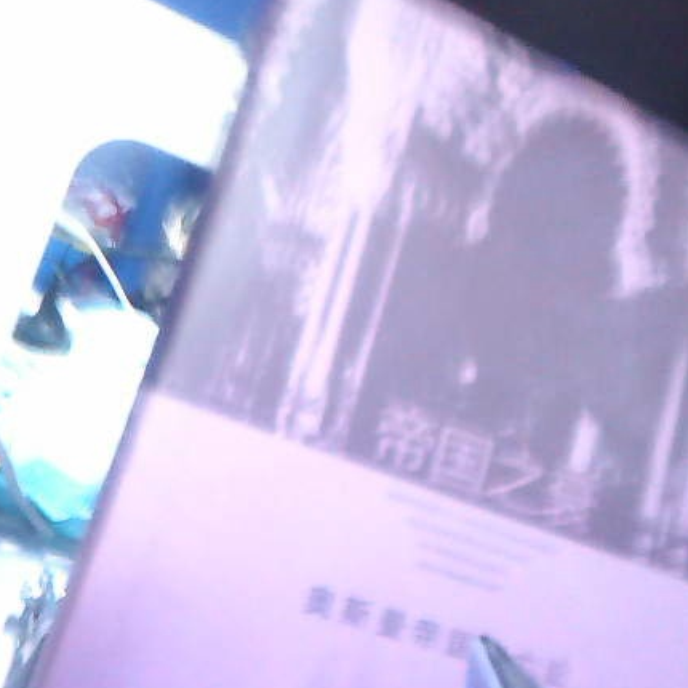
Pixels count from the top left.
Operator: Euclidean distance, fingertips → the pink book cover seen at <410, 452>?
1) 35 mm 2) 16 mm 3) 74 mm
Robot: 3
